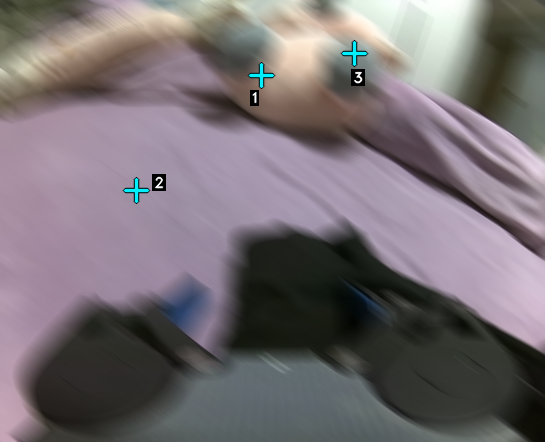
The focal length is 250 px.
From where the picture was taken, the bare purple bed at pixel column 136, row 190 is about 0.200 meters away.
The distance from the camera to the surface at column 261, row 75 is 0.369 meters.
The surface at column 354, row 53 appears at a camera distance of 0.290 meters.
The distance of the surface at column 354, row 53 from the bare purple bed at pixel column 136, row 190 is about 0.333 meters.
